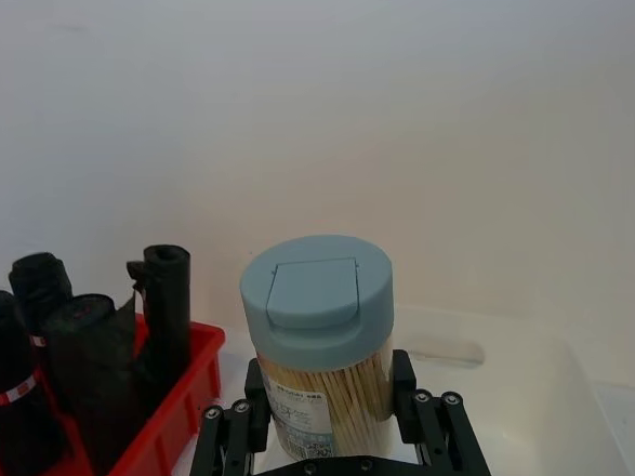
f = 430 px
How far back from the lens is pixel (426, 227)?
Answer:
42.7 centimeters or so.
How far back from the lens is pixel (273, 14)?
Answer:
38.5 centimeters or so.
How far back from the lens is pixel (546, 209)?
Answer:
38.9 centimeters or so.
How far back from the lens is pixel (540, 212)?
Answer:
39.2 centimeters or so.
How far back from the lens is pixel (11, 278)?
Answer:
35.4 centimeters or so.
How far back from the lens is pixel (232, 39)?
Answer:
40.3 centimeters or so.
